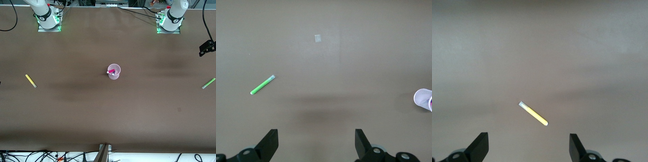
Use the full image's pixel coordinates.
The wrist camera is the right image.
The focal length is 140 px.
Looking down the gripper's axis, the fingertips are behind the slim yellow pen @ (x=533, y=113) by 333 millimetres.
